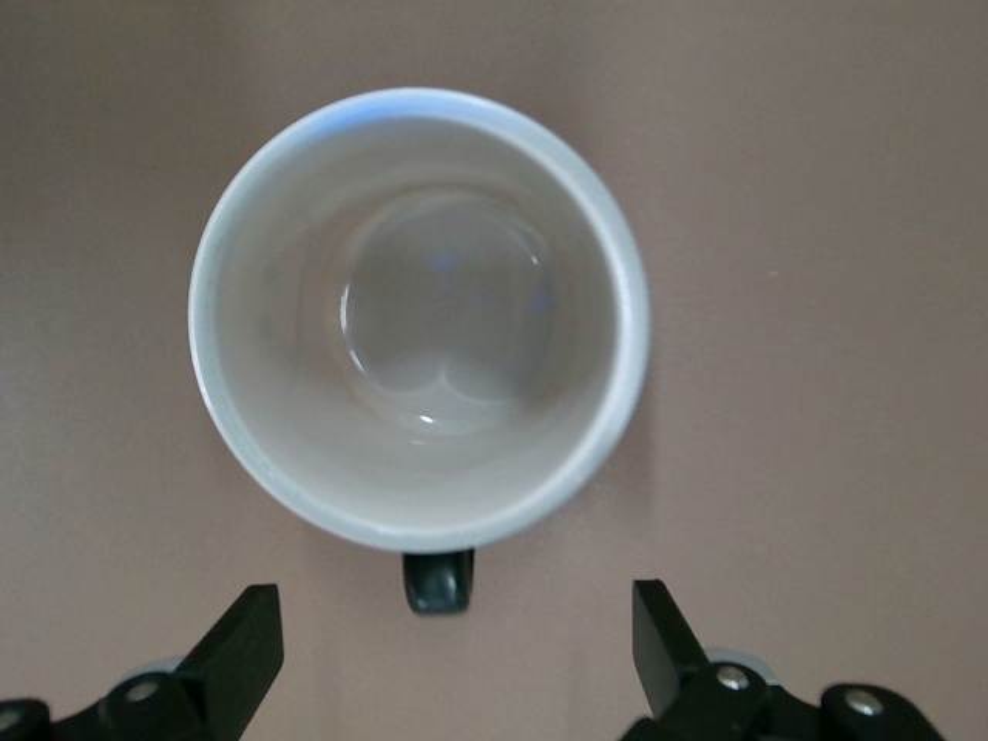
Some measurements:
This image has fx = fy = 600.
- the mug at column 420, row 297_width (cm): 10
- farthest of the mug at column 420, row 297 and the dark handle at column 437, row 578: mug
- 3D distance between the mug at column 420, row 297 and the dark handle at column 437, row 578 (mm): 97
